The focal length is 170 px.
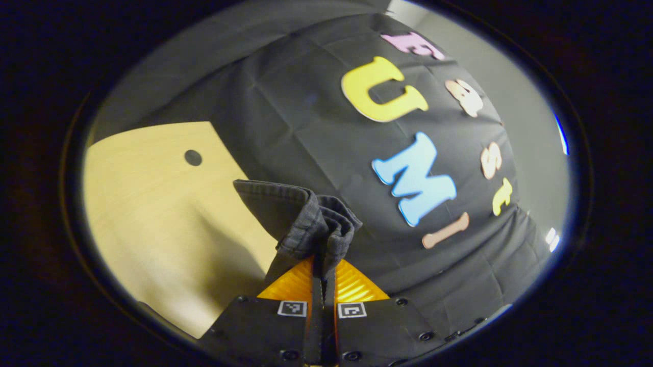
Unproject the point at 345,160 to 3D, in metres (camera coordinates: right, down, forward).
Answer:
(0.078, -0.125, 0.691)

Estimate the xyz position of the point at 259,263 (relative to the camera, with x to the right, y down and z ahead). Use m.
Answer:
(-0.179, 0.232, 0.364)

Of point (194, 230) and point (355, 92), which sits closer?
point (194, 230)

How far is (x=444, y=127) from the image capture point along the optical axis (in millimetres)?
633

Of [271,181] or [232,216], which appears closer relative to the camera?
[232,216]

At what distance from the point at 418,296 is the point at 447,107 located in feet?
4.235

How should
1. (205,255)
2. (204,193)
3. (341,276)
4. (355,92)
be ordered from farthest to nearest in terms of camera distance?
(355,92), (204,193), (205,255), (341,276)

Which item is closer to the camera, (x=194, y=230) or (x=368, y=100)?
(x=194, y=230)

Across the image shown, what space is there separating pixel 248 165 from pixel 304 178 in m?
0.288

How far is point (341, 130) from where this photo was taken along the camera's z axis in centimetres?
66.8

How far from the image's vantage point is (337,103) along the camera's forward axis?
63.2 cm

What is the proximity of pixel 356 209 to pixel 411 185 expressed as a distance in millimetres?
299

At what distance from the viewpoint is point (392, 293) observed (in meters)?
0.845

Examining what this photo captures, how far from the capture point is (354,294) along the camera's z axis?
75 millimetres

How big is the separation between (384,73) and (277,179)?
2.514ft

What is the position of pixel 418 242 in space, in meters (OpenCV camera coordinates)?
(0.541, 0.379, 0.804)

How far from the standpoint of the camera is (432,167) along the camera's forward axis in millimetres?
689

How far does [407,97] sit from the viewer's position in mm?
593

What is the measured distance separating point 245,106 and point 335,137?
1.690ft

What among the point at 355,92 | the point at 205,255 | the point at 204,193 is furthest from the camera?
the point at 355,92

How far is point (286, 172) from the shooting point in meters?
0.704

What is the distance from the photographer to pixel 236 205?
0.432 metres

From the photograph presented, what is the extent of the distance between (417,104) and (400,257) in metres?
0.956
